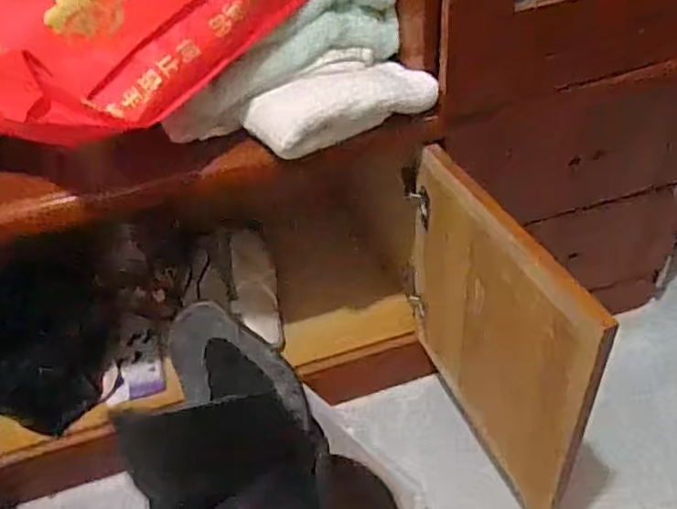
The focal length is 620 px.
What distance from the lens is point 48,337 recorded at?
0.889 metres

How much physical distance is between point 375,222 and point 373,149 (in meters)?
0.132

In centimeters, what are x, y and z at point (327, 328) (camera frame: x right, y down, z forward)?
(-1.7, 12.0, 101.4)

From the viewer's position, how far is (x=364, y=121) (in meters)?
0.680

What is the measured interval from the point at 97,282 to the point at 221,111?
0.401m

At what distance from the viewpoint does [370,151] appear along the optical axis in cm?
110.9

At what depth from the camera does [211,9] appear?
59.5cm

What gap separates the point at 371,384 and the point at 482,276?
0.401 metres

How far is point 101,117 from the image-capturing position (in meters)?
0.574

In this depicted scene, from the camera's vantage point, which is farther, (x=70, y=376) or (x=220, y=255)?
(x=220, y=255)

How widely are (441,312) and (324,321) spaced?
0.733 ft

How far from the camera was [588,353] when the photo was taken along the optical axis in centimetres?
54.8

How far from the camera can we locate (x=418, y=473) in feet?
3.163

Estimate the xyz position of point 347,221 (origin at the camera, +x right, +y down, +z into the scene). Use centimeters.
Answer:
(1.6, -6.2, 114.9)

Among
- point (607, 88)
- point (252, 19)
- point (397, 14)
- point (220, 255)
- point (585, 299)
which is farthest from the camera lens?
point (220, 255)

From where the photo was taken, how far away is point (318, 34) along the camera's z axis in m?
0.694

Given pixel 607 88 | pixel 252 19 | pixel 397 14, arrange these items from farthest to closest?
pixel 607 88 > pixel 397 14 > pixel 252 19

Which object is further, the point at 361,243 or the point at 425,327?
the point at 361,243

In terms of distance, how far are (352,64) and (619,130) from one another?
1.458 feet

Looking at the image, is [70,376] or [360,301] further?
[360,301]

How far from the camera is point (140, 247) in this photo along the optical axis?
100.4cm

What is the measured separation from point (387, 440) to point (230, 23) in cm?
66.9

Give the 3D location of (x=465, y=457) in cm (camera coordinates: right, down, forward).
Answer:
(19.7, 31.6, 97.1)
